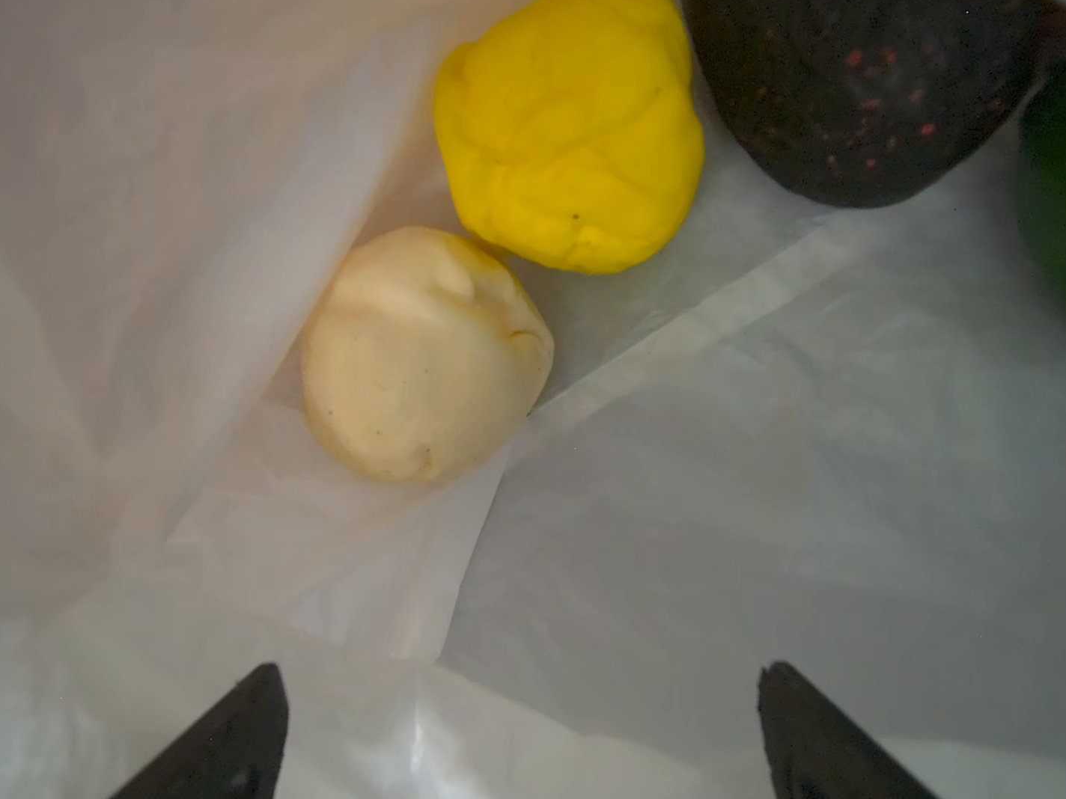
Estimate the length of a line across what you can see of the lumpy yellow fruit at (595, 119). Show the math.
Real size ≈ 6.2 cm
Edge pixels: (438, 144), (692, 105)
Apparent size = √((692 - 438)² + (144 - 105)²) = 257 px
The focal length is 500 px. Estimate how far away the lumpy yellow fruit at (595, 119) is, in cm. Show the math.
Depth = focal length × real size / apparent size = 500 × 6.2 / 257 = 12.1 cm
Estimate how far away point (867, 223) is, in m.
0.144
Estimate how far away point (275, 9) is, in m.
0.225
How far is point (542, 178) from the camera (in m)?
0.120
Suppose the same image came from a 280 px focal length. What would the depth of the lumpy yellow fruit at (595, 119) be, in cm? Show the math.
Depth = focal length × real size / apparent size = 280 × 6.2 / 257 = 6.8 cm
